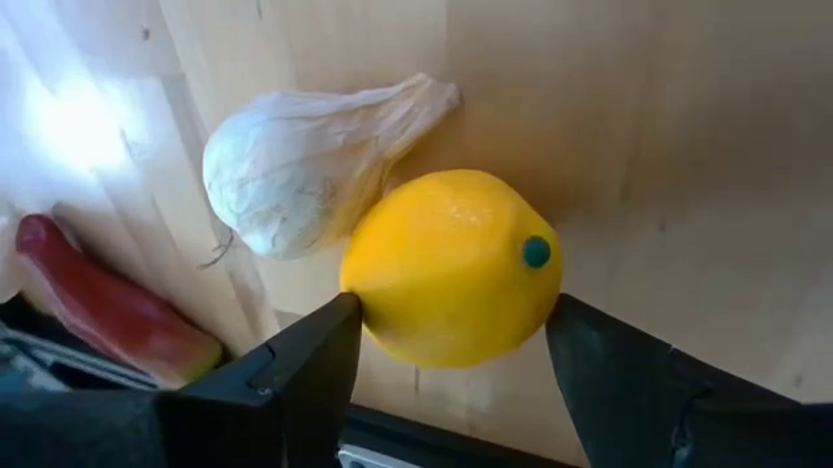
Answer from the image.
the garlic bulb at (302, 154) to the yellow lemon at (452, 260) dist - 1.8in
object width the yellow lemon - 1.9in
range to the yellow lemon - 3.6in
